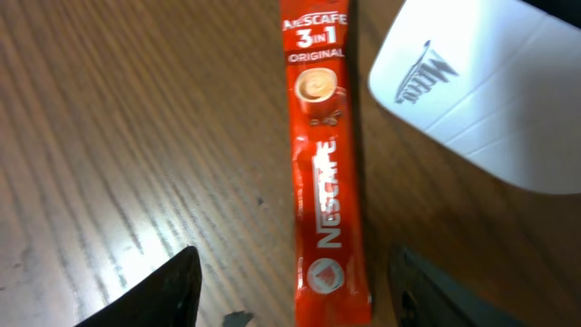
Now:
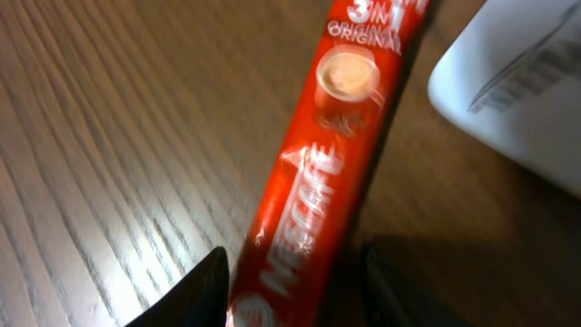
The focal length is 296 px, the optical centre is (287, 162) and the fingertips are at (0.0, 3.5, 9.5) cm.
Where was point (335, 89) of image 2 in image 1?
[311, 97]
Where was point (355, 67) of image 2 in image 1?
[318, 77]
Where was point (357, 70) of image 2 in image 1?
[320, 78]
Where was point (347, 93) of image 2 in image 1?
[320, 96]
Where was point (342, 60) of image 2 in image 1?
[307, 75]
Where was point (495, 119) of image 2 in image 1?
[412, 108]
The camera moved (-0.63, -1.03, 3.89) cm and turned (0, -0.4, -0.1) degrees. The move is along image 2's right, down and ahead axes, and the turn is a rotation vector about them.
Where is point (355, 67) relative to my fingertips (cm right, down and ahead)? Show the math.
Same point in image 1: (318, 77)
Lens distortion: small
Corrected for the turn = (318, 77) rotated by (0, 0.4, 0.1) degrees = (320, 77)
Parallax in x = 320 - 355 = -35 px
Pixels from centre = 320 - 287 = 33 px
Depth = (focal length * move right - pixels from centre * move ahead) / parallax = (296 * (-0.63) - 33 * 3.89) / (-35) = (-186.48 - 128.37) / (-35) = -314.85 / (-35) = 9.0 cm
Right of the camera = (x - centre x) * depth / focal length = (355 - 287) * 9.0 / 296 = 2.1 cm
Down from the camera = (y - centre y) * depth / focal length = (67 - 162) * 9.0 / 296 = -2.9 cm
Offset = (right, down, depth) - fingertips = (2.1, -2.9, 9.0) - (0.0, 3.5, 9.5) = (2.1, -6.4, -0.5) cm
Between the fingers? no
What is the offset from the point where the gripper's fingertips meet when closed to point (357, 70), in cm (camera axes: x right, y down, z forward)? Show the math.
Same point in image 1: (320, 78)
Lens distortion: small
Corrected for the turn = (320, 78) rotated by (0, 0.4, 0.1) degrees = (322, 78)
Parallax in x = 322 - 357 = -35 px
Pixels from centre = 322 - 287 = 35 px
Depth = (focal length * move right - pixels from centre * move ahead) / parallax = (296 * (-0.63) - 35 * 3.89) / (-35) = (-186.48 - 136.15) / (-35) = -322.63 / (-35) = 9.2 cm
Right of the camera = (x - centre x) * depth / focal length = (357 - 287) * 9.2 / 296 = 2.2 cm
Down from the camera = (y - centre y) * depth / focal length = (70 - 162) * 9.2 / 296 = -2.9 cm
Offset = (right, down, depth) - fingertips = (2.2, -2.9, 9.2) - (0.0, 3.5, 9.5) = (2.2, -6.4, -0.3) cm
Between the fingers? no
